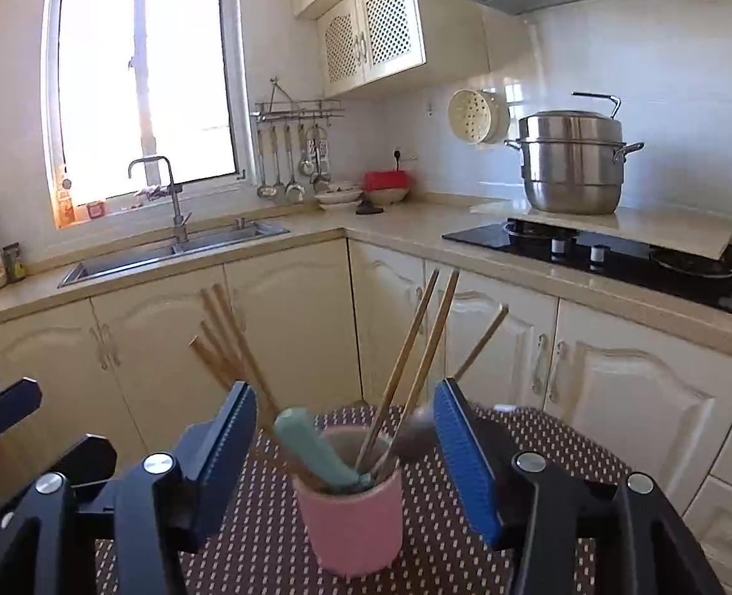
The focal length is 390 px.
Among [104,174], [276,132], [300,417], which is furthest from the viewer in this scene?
[276,132]

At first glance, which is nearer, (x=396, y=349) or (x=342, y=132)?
(x=396, y=349)

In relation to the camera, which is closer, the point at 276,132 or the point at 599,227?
the point at 599,227

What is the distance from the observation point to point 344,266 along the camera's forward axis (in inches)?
52.97

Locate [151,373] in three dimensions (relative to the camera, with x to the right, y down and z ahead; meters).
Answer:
(-0.662, 0.240, 1.066)

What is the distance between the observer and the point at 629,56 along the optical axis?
775mm

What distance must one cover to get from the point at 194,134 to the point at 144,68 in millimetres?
413

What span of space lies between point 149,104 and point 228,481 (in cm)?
180.1

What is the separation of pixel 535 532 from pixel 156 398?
127.9 cm

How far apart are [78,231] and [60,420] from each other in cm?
78.9

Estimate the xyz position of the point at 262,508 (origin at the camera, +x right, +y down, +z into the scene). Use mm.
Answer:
(-102, 213, 343)

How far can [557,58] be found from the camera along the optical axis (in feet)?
3.238

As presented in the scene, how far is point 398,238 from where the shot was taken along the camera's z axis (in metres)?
1.072

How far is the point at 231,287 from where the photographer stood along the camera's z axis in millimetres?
1152

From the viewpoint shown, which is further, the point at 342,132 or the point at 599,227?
the point at 342,132

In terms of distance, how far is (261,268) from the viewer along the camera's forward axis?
119.1cm

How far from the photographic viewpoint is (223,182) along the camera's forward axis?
1644 millimetres

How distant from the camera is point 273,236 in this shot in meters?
1.272

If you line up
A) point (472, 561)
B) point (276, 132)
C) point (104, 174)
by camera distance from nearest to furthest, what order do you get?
point (472, 561) → point (104, 174) → point (276, 132)

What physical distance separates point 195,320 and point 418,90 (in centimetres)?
134.8

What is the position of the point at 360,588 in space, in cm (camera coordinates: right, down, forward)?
(-0.1, 23.7, 25.3)

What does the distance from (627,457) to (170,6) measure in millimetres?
2295

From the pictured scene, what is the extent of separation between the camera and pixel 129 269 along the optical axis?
1046 millimetres
